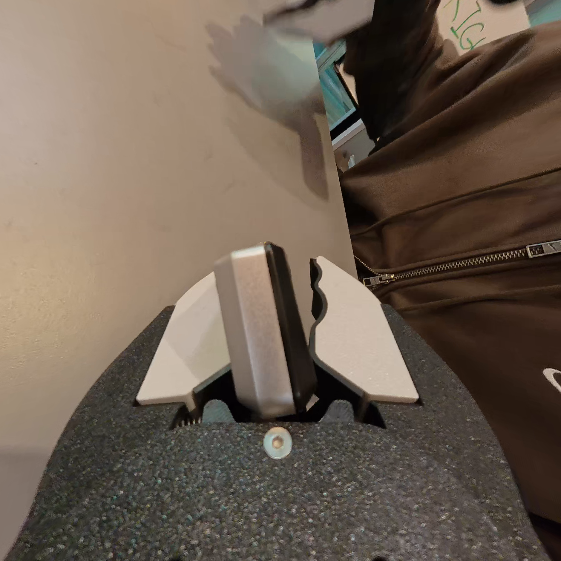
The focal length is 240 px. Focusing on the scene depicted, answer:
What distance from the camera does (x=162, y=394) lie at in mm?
63

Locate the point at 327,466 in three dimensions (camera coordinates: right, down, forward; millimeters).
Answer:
(9, 36, 47)

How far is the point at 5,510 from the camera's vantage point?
7.3 cm

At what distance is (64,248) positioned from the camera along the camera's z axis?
0.10 metres

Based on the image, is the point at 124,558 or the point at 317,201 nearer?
the point at 124,558

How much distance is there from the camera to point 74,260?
0.10 metres

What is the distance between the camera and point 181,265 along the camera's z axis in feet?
0.44

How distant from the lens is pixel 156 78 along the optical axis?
0.16 metres

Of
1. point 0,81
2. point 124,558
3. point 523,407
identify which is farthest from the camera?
point 523,407

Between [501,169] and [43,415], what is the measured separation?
35.0 cm

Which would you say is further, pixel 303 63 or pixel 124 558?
pixel 303 63

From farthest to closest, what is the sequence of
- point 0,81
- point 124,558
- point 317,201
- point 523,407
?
1. point 317,201
2. point 523,407
3. point 0,81
4. point 124,558

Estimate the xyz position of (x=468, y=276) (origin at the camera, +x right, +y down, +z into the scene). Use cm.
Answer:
(17.6, -0.4, 22.7)

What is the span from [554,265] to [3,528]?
33.7cm

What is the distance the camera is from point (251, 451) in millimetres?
49

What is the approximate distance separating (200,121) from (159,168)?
0.06 metres

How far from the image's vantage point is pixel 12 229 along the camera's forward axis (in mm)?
91

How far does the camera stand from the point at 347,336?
0.260 feet

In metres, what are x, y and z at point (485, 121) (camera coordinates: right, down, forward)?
(0.196, -0.153, 0.231)

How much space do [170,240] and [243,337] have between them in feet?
0.35

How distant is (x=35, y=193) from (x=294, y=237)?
16.7 cm

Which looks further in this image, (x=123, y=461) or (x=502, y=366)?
(x=502, y=366)

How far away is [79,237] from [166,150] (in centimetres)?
7.7
